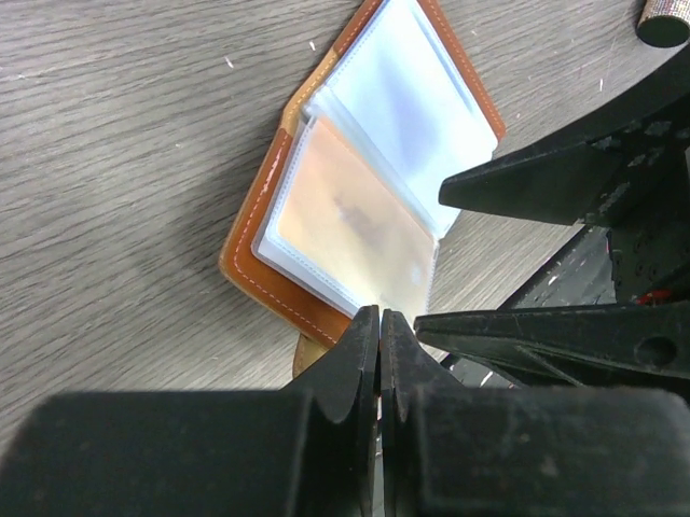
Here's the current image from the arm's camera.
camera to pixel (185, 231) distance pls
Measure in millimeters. Approx. 159 millimeters.
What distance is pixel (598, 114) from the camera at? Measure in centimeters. Approx. 15.6 centimeters.
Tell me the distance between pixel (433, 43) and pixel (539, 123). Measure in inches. Approx. 4.4 inches.
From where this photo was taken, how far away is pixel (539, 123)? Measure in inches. Approx. 11.0 inches.
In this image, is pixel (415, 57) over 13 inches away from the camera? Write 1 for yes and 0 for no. 0
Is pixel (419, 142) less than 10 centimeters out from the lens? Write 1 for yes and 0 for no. 0
